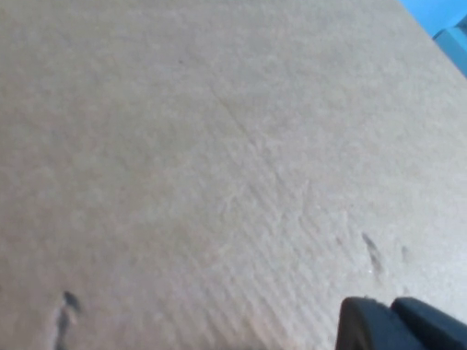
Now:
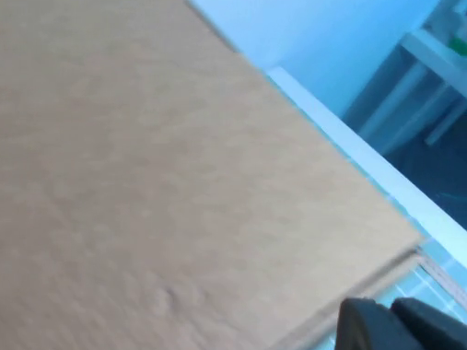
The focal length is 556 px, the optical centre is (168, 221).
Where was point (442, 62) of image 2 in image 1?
out of view
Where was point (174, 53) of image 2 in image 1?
out of view
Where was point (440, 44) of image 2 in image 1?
out of view
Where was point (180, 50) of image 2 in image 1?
out of view
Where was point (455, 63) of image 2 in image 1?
out of view
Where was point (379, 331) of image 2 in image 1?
on the gripper
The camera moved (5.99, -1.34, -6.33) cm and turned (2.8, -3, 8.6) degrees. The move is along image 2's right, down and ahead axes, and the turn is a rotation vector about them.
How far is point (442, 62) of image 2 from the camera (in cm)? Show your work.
In image 1: out of view, so can't triangulate
Estimated depth ≈ 120.1 cm
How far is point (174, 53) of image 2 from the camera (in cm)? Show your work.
In image 1: out of view, so can't triangulate
Estimated depth ≈ 30.3 cm
